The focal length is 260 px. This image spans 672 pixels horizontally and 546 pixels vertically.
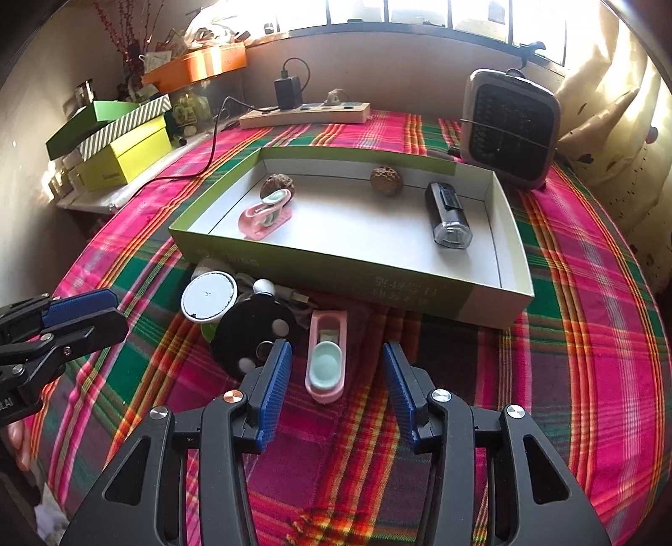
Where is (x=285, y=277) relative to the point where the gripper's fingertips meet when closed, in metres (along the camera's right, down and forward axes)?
(-0.030, -0.039, 0.025)

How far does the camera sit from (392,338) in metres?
0.138

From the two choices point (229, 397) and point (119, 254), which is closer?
point (229, 397)

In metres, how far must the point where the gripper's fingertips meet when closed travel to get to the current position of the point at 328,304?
0.035

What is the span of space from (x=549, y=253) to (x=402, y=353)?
0.184 metres

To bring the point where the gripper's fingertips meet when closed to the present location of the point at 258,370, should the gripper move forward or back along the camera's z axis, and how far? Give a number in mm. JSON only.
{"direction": "back", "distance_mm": 36}

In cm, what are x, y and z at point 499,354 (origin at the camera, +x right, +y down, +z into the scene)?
(9.6, 4.2, 12.4)

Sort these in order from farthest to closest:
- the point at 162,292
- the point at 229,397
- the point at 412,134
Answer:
the point at 412,134 > the point at 162,292 > the point at 229,397

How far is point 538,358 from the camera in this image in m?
0.117

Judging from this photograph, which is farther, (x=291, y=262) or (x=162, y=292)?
(x=162, y=292)

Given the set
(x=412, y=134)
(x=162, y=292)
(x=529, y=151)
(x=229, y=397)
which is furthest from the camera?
(x=412, y=134)

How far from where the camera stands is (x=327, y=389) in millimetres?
103

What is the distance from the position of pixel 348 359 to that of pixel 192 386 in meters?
0.092

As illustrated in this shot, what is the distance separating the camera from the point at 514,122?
0.605 feet

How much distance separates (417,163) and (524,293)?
0.512 ft

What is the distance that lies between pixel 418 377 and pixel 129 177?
0.562 metres

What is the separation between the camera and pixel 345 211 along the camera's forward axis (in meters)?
0.210

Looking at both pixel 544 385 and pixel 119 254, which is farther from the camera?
pixel 119 254

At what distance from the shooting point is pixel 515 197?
0.734 feet

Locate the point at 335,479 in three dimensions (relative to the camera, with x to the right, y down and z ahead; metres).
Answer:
(0.001, 0.090, 0.093)

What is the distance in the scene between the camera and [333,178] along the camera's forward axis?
0.247 m

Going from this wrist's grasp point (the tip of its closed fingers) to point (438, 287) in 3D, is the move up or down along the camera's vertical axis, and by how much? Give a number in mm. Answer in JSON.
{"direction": "up", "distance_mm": 34}

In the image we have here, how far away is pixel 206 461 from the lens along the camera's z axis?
0.049 metres

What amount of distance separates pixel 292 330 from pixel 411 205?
0.492 ft

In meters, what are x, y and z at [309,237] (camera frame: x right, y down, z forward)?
(-0.018, -0.033, 0.192)

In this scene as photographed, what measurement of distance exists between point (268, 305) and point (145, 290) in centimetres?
13.6

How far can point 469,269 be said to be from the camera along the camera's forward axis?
162 mm
